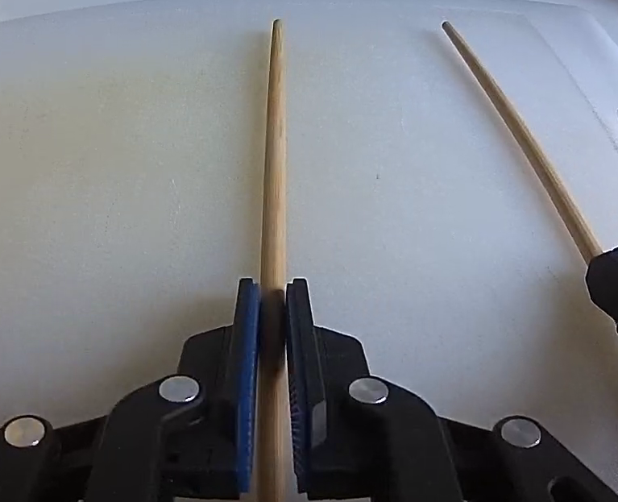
**Checking: how far is the point at (468, 47) from my camera right now, in cm?**
20.0 cm

**What is the depth value of the point at (201, 315), in cm?**
13.3 cm

**Can you tell how far the point at (453, 238) is from the camera, in cm?**
15.4 cm

**What's the extra depth of the point at (586, 236) beyond the point at (617, 305), in cm?**
2.8 cm

**What's the range from the camera to the point at (497, 462), in cm?**
6.6 cm

**Where along the depth axis is the point at (133, 118), counting from the camera, in cm?**
16.4 cm

